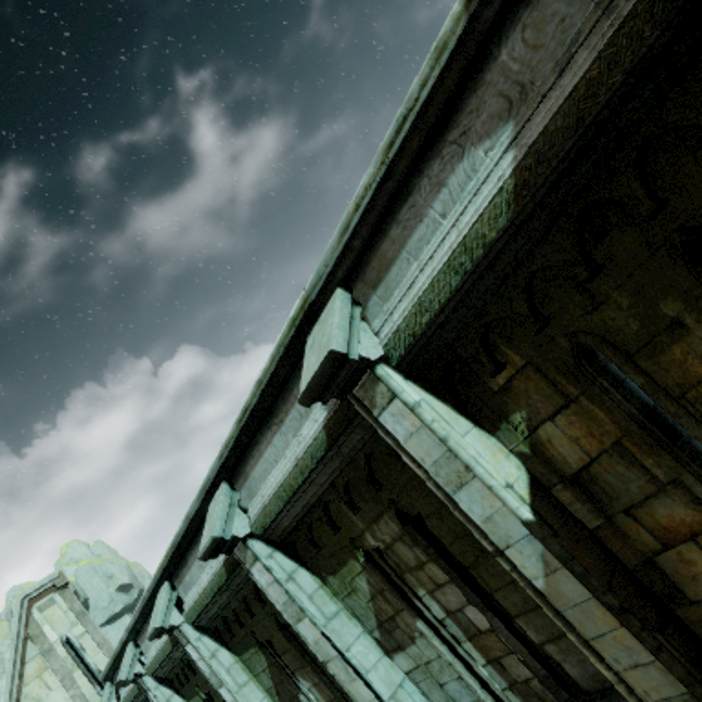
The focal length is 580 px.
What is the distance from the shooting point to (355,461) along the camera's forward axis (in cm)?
609

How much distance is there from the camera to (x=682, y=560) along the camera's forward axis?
173 inches

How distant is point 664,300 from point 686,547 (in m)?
1.90

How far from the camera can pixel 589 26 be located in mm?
3499

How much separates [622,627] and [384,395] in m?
2.57

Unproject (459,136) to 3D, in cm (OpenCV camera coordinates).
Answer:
(75, -147, 424)

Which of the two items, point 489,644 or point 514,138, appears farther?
point 489,644

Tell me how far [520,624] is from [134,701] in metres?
12.4

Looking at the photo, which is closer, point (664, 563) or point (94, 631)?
point (664, 563)

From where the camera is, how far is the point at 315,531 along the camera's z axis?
7017 millimetres

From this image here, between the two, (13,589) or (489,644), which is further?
(13,589)

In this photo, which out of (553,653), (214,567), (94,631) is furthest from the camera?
(94,631)

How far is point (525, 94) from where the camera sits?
390 cm

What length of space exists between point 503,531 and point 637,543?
101cm

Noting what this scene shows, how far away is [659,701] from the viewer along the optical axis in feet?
14.5

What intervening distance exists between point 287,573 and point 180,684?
6.89 m

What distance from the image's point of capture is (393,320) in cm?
499

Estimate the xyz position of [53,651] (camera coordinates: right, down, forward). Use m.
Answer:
(-8.22, 8.33, 15.26)

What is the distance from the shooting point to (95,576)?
4552cm

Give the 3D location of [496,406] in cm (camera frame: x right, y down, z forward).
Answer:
(121, 48, 492)

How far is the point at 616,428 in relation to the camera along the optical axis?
4.36 metres

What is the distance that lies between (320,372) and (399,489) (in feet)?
5.78

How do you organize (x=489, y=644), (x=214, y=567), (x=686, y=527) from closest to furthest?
1. (x=686, y=527)
2. (x=489, y=644)
3. (x=214, y=567)
